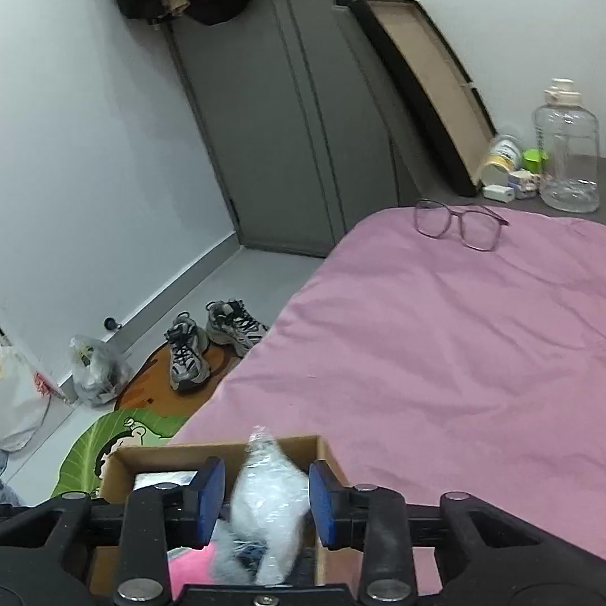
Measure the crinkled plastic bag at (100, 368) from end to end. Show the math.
Physical size ≈ 19.0 cm
Opposite edges: (98, 339), (103, 403)
Size in pixels = √((103 - 98)² + (403 - 339)²) = 64 px
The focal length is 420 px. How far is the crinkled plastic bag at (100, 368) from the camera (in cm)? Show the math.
Depth = focal length × physical size / size in pixels = 420 × 19.0 / 64 = 124.7 cm
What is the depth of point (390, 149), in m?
1.044
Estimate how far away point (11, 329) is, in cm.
115.1
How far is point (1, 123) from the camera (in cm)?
86.6
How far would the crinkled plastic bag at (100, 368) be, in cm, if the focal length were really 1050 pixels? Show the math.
Depth = focal length × physical size / size in pixels = 1050 × 19.0 / 64 = 311.7 cm
